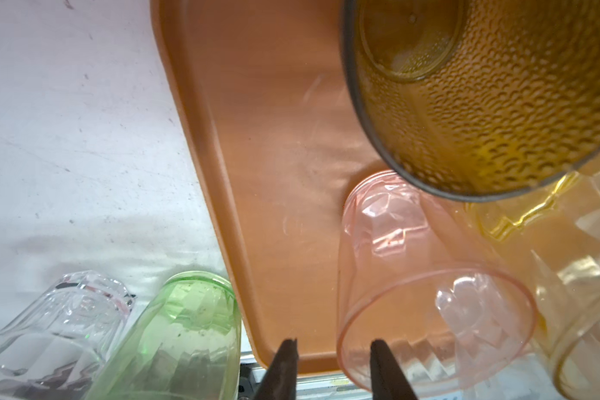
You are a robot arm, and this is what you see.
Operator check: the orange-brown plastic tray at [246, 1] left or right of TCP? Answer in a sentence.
In the photo, the orange-brown plastic tray at [246, 1] is found to the left of the gripper.
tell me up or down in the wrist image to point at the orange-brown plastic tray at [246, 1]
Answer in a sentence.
To be aimed dead at the orange-brown plastic tray at [246, 1], I should move in my camera view up.
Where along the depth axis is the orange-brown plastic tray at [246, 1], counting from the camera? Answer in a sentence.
In this image, the depth of the orange-brown plastic tray at [246, 1] is roughly 4.5 inches.
